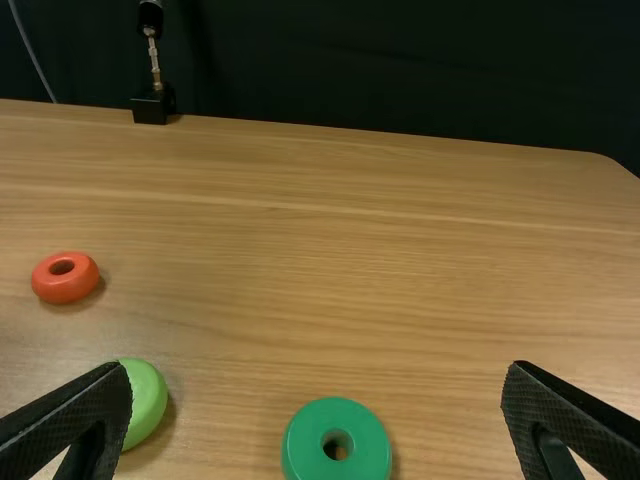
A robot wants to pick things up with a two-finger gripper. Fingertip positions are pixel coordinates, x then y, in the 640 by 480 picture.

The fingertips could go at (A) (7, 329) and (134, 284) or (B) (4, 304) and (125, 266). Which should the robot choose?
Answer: B

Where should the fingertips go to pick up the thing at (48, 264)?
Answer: [[18, 301], [113, 268]]

